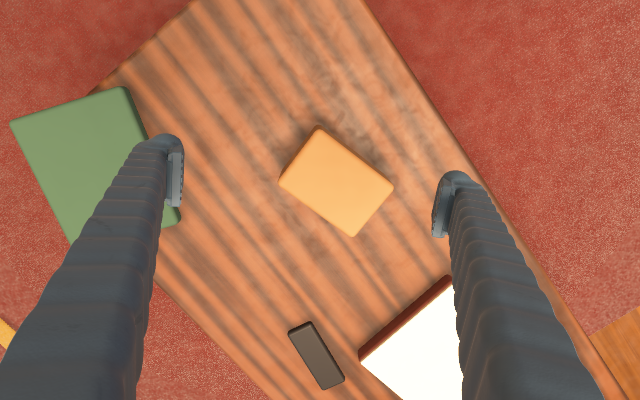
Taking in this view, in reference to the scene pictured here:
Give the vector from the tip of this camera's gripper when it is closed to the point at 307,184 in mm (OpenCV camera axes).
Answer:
(-11, -8, 240)

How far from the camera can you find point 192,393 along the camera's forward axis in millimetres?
1253

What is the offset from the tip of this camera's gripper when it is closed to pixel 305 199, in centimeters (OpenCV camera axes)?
(-1.4, 1.3, 24.5)

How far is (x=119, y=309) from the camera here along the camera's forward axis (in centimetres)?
9.0

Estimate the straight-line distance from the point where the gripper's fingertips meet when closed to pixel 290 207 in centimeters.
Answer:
33.5

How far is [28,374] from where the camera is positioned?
68 millimetres

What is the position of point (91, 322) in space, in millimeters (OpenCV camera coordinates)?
(-48, 26, 82)

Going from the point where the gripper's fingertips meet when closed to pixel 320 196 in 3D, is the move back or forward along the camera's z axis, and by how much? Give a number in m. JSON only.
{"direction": "forward", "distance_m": 0.245}

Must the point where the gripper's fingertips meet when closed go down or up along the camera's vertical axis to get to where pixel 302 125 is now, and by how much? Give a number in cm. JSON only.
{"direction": "up", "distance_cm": 10.1}

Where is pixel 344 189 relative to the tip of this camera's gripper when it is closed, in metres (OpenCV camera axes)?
(0.041, -0.001, 0.243)

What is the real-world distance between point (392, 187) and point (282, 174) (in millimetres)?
156

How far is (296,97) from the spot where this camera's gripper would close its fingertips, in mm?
319

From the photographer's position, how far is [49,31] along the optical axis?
37.48 inches

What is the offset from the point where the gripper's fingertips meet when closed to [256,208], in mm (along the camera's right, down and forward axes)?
(-97, 28, 331)

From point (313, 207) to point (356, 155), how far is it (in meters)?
0.095

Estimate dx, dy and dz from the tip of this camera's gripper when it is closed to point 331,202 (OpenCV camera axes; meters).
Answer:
(0.023, 0.017, 0.247)

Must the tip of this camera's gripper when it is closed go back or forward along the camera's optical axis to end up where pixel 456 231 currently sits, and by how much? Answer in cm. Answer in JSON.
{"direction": "back", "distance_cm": 8.4}

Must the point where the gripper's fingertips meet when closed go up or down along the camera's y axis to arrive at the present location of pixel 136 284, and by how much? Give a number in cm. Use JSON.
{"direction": "down", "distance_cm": 3.6}

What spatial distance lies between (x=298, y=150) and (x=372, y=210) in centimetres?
13.6

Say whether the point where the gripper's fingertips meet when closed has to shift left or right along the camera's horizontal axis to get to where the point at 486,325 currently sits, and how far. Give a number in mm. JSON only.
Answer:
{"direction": "right", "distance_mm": 53}
